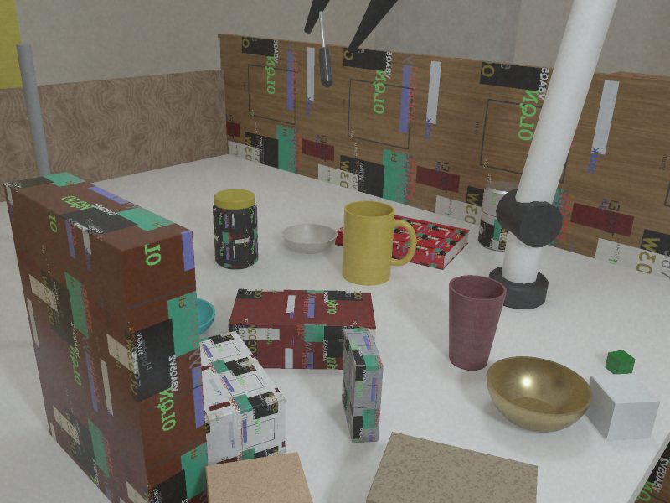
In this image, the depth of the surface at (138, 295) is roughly 41.8 centimetres.
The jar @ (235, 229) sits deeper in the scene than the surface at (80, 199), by 48.0 centimetres.
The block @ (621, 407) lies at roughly 62.3 centimetres from the camera.
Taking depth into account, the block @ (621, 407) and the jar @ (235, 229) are 59.2 centimetres apart.
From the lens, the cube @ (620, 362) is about 74.1 centimetres away.
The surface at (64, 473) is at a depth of 57.7 centimetres.
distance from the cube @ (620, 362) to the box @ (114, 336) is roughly 58.5 centimetres
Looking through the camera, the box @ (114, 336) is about 44.2 centimetres away.
